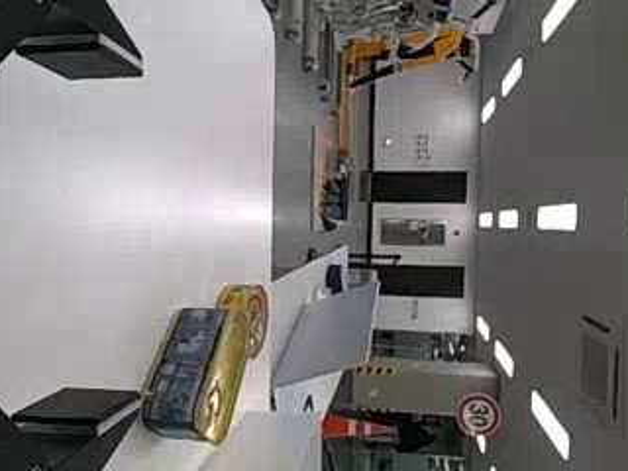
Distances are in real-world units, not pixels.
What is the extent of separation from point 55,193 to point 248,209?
27.1 cm

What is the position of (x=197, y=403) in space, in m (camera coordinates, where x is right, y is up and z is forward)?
(-0.077, -0.112, 0.290)

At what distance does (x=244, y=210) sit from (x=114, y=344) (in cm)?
22.9

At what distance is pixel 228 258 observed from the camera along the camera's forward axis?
43.4cm

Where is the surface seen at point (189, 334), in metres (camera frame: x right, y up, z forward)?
(-0.092, -0.074, 0.323)

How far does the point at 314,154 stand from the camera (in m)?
4.163

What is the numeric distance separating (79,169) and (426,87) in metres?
7.917

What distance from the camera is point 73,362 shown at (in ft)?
0.764

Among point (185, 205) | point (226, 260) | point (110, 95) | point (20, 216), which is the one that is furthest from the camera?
point (226, 260)

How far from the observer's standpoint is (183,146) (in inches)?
13.38

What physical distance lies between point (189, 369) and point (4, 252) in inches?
5.91

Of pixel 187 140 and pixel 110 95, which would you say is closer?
pixel 110 95

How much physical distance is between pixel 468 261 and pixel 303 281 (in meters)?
6.528

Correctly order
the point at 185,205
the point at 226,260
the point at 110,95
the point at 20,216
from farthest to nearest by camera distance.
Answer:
the point at 226,260 → the point at 185,205 → the point at 110,95 → the point at 20,216

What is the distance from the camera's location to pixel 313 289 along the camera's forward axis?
4.287 feet

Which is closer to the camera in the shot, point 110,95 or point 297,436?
point 110,95

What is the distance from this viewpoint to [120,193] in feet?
0.876

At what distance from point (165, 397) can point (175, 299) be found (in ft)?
0.241

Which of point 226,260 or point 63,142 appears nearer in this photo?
point 63,142

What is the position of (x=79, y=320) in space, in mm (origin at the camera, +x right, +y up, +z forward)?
(-125, -46, 237)

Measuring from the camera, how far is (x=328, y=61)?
421.7 centimetres

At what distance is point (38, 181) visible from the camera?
0.682 feet

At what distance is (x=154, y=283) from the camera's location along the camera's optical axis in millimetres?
305
